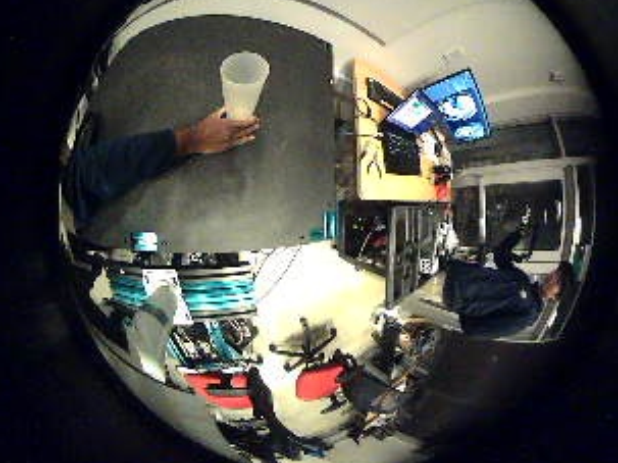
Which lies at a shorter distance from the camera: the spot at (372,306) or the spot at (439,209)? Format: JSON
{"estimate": "spot at (439,209)"}

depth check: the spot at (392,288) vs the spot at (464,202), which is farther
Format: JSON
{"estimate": "spot at (464,202)"}

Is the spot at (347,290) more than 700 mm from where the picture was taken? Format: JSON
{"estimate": true}

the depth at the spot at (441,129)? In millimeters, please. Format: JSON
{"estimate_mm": 813}

